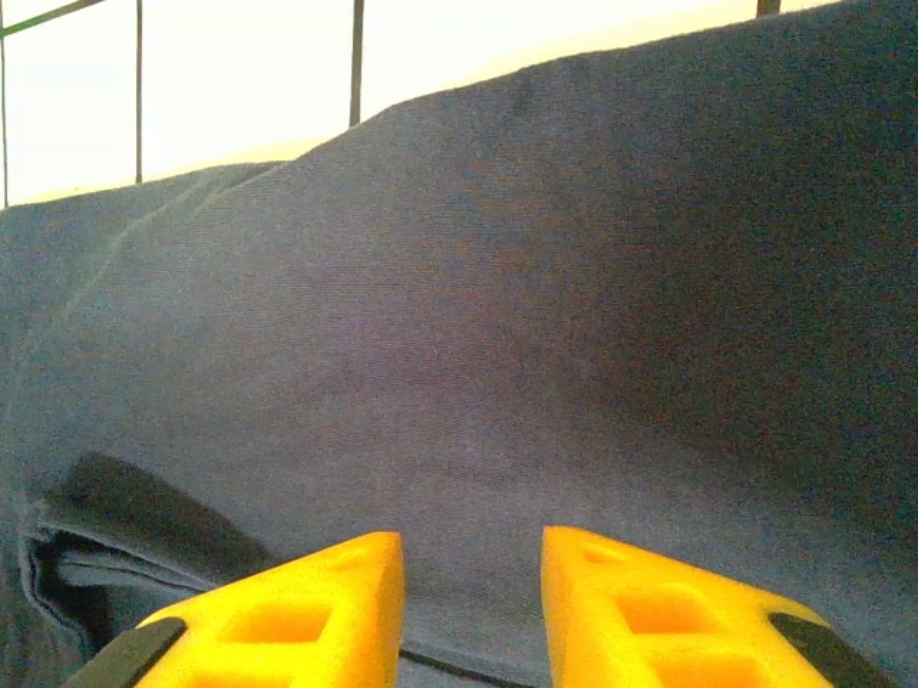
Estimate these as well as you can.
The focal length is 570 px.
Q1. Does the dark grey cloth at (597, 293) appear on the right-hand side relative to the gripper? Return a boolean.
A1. true

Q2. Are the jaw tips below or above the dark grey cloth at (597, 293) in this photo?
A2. In the photo, the jaw tips are below the dark grey cloth at (597, 293).

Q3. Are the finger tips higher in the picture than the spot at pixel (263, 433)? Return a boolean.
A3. False.

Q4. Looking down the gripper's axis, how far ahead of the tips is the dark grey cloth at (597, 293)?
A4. Something like 51 millimeters.

